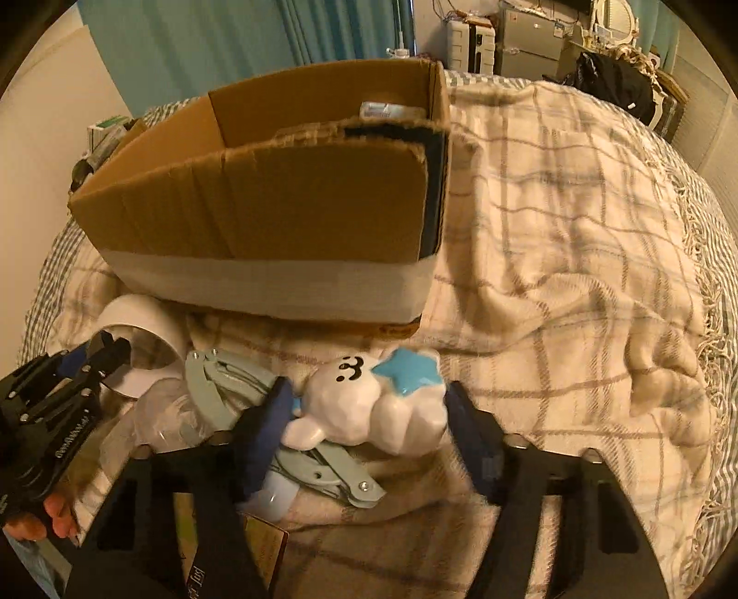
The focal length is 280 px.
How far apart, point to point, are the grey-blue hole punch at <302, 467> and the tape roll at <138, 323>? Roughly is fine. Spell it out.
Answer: thirteen centimetres
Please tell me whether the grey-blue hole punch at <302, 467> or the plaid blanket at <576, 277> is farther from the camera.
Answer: the plaid blanket
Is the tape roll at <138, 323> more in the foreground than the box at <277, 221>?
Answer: no
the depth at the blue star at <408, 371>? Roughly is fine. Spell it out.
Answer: eleven centimetres
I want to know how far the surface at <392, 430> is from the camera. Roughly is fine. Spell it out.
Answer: ten centimetres
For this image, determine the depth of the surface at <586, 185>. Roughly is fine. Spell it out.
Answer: nineteen centimetres
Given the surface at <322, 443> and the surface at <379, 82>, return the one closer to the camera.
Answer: the surface at <322, 443>
